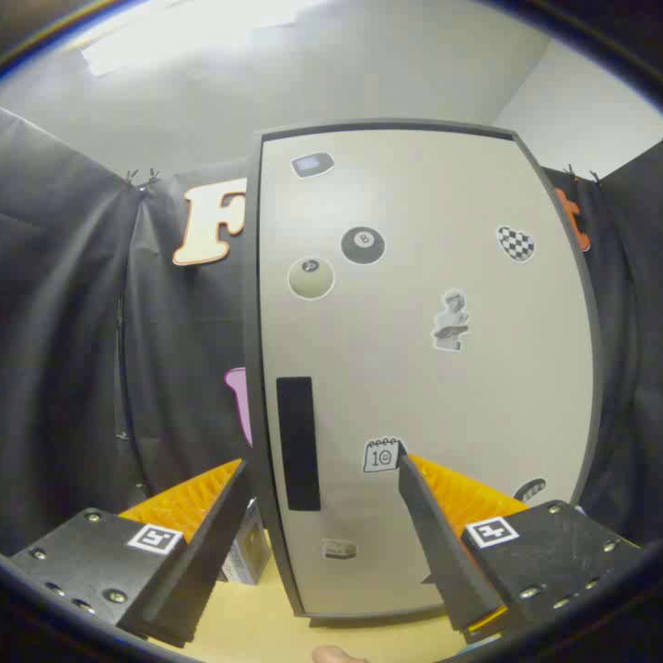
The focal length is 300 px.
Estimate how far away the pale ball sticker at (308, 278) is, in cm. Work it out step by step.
Physical span ≈ 4.2 cm
Opposite edges: (287, 278), (333, 278)
Apparent span = 333 − 287 = 46 px
Depth = focal length × physical span ÷ apparent span = 300 × 4.2 ÷ 46 = 27.4 cm
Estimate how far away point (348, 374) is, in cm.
25.3
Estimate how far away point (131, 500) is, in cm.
62.3
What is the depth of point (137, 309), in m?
0.697
